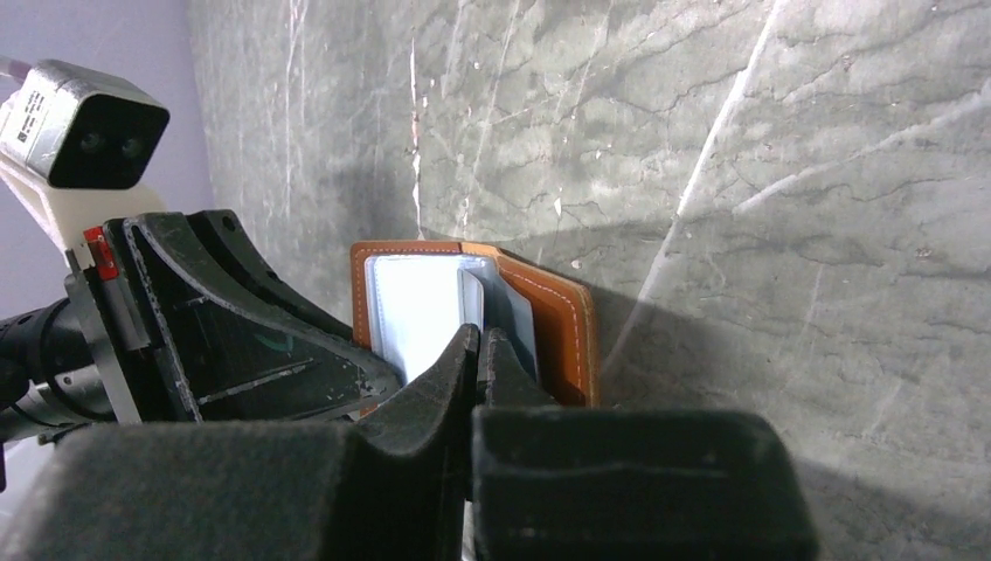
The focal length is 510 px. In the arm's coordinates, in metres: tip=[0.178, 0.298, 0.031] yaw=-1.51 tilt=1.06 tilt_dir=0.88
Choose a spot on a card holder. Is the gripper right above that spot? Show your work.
Card holder: at (559, 297)
Going straight down, the gripper lands at: (545, 326)
Offset right in the image: about 0.015 m
Offset up in the image: about 0.013 m
Image right, in the arm's axes = (cos(yaw), sin(yaw)) = (cos(-1.51), sin(-1.51)) = (0.061, -0.998)
Image up, in the arm's axes = (-sin(yaw), cos(yaw)) = (0.998, 0.061)
Move = offset right * image right + offset up * image up = 0.015 * (0.061, -0.998) + 0.013 * (0.998, 0.061) = (0.014, -0.014) m
New position = tip + move = (0.178, 0.298) + (0.014, -0.014) = (0.192, 0.284) m
Length of the move = sqrt(0.014^2 + (-0.014)^2) = 0.01980 m
Lined up (within 0.02 m)? 0.01980 < 0.02, so yes
